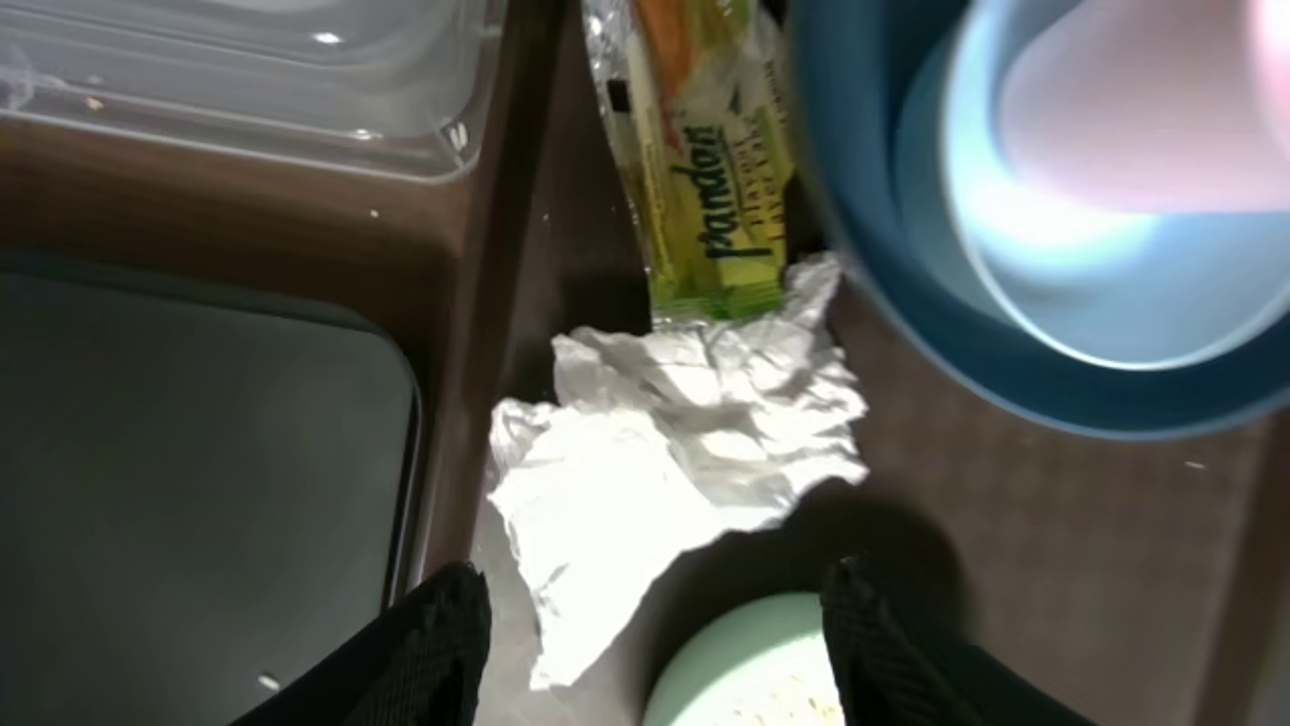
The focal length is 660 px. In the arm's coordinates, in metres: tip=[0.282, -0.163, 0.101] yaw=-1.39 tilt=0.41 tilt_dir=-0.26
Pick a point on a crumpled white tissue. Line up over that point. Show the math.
Crumpled white tissue: at (676, 454)
Spot straight below the gripper: (592, 465)
Offset right in the image ~ 0.022 m
Offset up in the image ~ 0.003 m
Image right, in the arm's axes = (cos(yaw), sin(yaw)) = (cos(-1.39), sin(-1.39)) = (0.180, -0.984)
Image up, in the arm's axes = (-sin(yaw), cos(yaw)) = (0.984, 0.180)
Move = offset right * image right + offset up * image up = 0.022 * (0.180, -0.984) + 0.003 * (0.984, 0.180) = (0.007, -0.021) m
New position = tip + move = (0.282, -0.163) + (0.007, -0.021) = (0.289, -0.184) m
Distance to move = sqrt(0.007**2 + (-0.021)**2) = 0.022 m
Lined up before the move (within 0.02 m)? 0.022 >= 0.02, so no
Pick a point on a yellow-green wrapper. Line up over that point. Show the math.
Yellow-green wrapper: at (694, 164)
Spot straight below the gripper: (592, 465)
Offset right in the image ~ 0.029 m
Offset up in the image ~ 0.081 m
Image right, in the arm's axes = (cos(yaw), sin(yaw)) = (cos(-1.39), sin(-1.39)) = (0.180, -0.984)
Image up, in the arm's axes = (-sin(yaw), cos(yaw)) = (0.984, 0.180)
Move = offset right * image right + offset up * image up = 0.029 * (0.180, -0.984) + 0.081 * (0.984, 0.180) = (0.085, -0.014) m
New position = tip + move = (0.282, -0.163) + (0.085, -0.014) = (0.367, -0.177) m
Distance to move = sqrt(0.085**2 + (-0.014)**2) = 0.086 m
Lined up before the move (within 0.02 m)? 0.086 >= 0.02, so no
